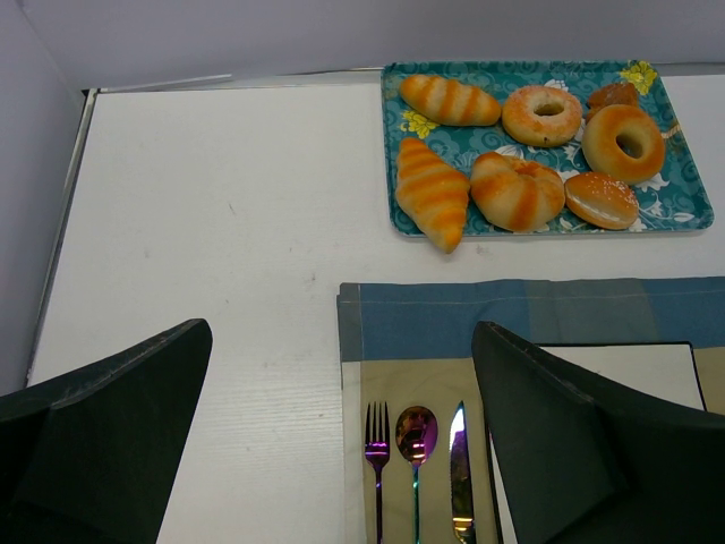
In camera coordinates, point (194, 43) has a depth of 0.559 m.
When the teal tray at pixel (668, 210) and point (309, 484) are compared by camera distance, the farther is the teal tray at pixel (668, 210).
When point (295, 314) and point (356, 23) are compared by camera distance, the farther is point (356, 23).
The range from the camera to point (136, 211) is 0.522 m.
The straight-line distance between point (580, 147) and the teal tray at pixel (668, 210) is 0.127 m.
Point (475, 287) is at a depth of 0.481 m.
